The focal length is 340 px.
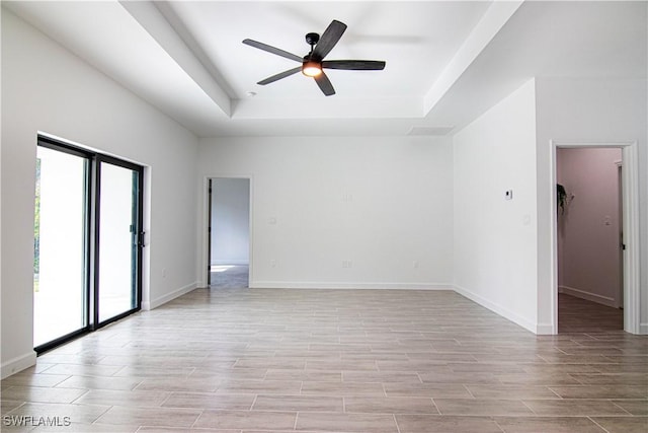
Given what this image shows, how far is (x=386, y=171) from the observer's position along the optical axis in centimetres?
643

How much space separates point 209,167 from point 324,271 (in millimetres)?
2942

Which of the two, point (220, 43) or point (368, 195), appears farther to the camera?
point (368, 195)

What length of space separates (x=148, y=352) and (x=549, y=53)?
4.65 metres

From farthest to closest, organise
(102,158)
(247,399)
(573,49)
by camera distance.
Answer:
1. (102,158)
2. (573,49)
3. (247,399)

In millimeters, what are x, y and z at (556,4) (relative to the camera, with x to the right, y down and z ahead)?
(1690, -1539, 2496)

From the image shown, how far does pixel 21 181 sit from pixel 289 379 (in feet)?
8.58

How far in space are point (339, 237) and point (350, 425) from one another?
14.8 ft

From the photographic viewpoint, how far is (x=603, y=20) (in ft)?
8.87

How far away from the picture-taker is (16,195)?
267 centimetres

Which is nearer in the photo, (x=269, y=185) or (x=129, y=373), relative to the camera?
(x=129, y=373)

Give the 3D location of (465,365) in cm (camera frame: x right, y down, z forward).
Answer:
(118, 125, 288)

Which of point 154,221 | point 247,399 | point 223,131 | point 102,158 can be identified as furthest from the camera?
point 223,131

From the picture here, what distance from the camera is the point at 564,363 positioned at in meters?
2.93

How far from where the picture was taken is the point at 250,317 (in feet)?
14.3

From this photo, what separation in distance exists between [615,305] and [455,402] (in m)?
4.35

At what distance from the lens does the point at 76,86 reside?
3.31m

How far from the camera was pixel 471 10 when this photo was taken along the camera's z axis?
9.92 feet

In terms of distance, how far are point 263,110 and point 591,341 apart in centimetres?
508

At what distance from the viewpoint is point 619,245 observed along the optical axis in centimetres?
496

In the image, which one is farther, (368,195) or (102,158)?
(368,195)

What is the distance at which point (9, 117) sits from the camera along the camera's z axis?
259 centimetres

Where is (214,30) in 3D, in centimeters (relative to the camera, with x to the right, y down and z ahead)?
(-109, -184, 341)
